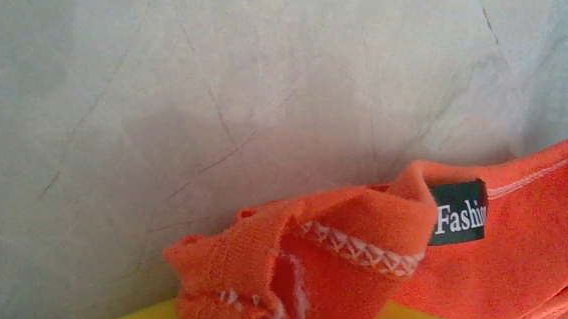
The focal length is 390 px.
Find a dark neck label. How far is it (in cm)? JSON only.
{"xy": [461, 202], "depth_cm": 10.9}
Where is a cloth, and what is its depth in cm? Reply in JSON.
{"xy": [284, 289], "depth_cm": 5.6}
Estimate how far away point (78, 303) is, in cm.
7.0
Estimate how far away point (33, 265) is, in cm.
6.4
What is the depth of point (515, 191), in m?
0.135
